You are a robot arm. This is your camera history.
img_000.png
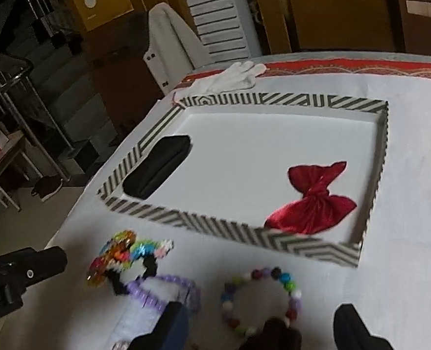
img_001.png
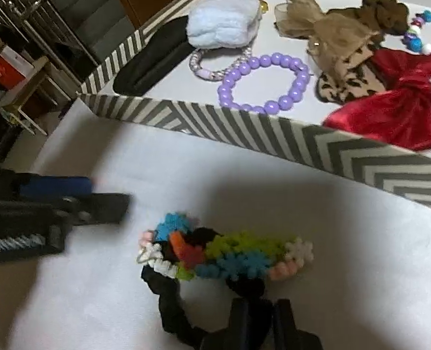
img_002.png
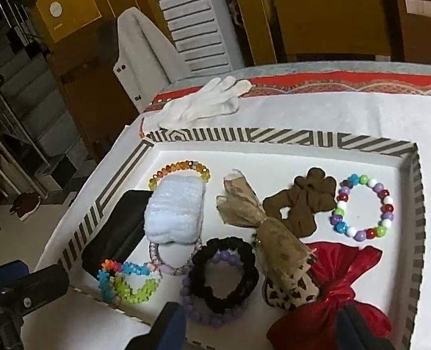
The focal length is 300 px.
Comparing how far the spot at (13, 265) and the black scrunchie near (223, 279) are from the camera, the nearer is the spot at (13, 265).
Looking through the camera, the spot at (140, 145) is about thirty-nine centimetres away.
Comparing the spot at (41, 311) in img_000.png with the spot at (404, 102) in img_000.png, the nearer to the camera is the spot at (41, 311) in img_000.png.
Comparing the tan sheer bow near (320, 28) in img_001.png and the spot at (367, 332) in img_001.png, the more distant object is the tan sheer bow near (320, 28) in img_001.png.
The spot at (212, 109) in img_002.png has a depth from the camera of forty-six centimetres.
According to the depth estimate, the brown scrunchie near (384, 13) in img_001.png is eighteen centimetres from the camera.
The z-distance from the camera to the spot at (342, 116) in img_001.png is fourteen centimetres.
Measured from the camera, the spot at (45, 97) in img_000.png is two hundred forty-three centimetres away.
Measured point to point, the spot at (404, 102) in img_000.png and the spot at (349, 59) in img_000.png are nineteen centimetres apart.
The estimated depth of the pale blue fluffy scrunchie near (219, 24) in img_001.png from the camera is twenty-one centimetres.
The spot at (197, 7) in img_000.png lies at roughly one hundred seven centimetres from the camera.
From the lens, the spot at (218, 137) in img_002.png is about thirty-six centimetres away.
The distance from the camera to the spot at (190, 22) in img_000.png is one hundred twelve centimetres.
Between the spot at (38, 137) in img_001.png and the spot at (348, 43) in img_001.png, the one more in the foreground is the spot at (348, 43) in img_001.png.
